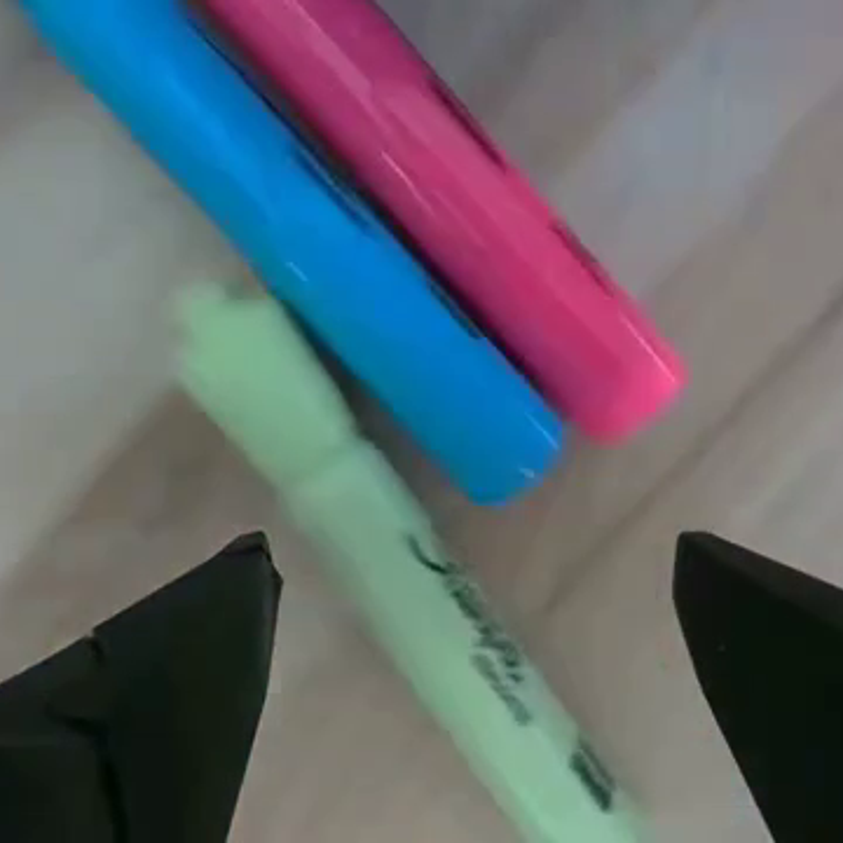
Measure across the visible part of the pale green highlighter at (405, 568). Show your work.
Actual size ≈ 1.6 cm
Opposite edges: (357, 605), (439, 543)
Apparent size = √((439 − 357)² + (605 − 543)²) = 103 px
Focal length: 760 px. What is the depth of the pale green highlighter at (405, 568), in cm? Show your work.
Distance from the camera = focal length × actual size ÷ apparent size = 760 × 1.6 ÷ 103 = 11.8 cm
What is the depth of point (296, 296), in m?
0.10
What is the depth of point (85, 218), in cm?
11.5
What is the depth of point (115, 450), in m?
0.12
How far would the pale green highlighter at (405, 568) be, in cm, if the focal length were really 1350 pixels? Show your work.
Distance from the camera = focal length × actual size ÷ apparent size = 1350 × 1.6 ÷ 103 = 21.0 cm
